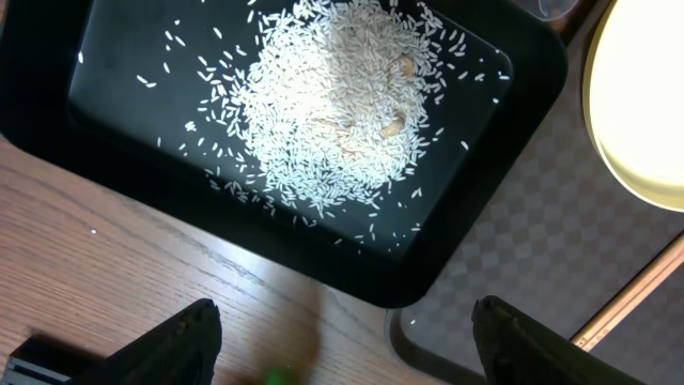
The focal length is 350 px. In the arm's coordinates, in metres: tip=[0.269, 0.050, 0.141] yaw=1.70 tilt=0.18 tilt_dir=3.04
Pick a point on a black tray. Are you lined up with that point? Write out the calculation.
Black tray: pixel (89, 129)
Where the gripper would land: (334, 181)
Offset right in the picture ≈ -0.161 m
Offset up in the picture ≈ 0.034 m
Picture right, in the arm's axes = (cos(yaw), sin(yaw)) = (cos(1.70), sin(1.70)) = (-0.129, 0.992)
Picture up, in the arm's axes = (-sin(yaw), cos(yaw)) = (-0.992, -0.129)
Move = offset right × picture right + offset up × picture up = -0.161 × (-0.129, 0.992) + 0.034 × (-0.992, -0.129) = (-0.013, -0.164) m
Goal = tip + move = (0.269, 0.050) + (-0.013, -0.164) = (0.256, -0.114) m
Length of the move = √((-0.013)² + (-0.164)²) = 0.165 m
Lined up (within 0.02 m)? 0.165 ≥ 0.02, so no
